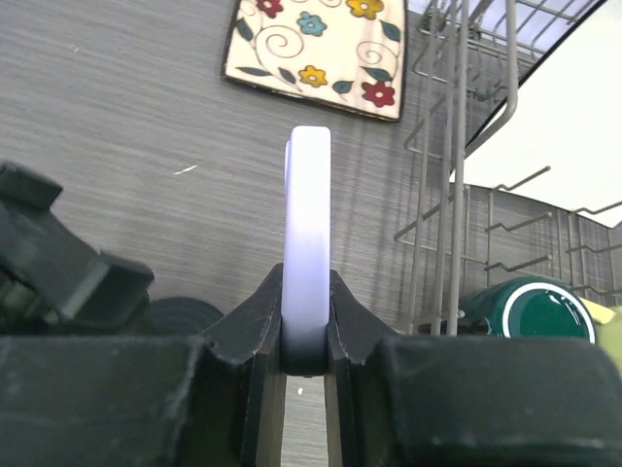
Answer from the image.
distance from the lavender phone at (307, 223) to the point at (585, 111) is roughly 31.7 cm
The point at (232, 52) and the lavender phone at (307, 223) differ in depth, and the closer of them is the lavender phone at (307, 223).
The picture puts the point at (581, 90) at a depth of 29.3 cm.
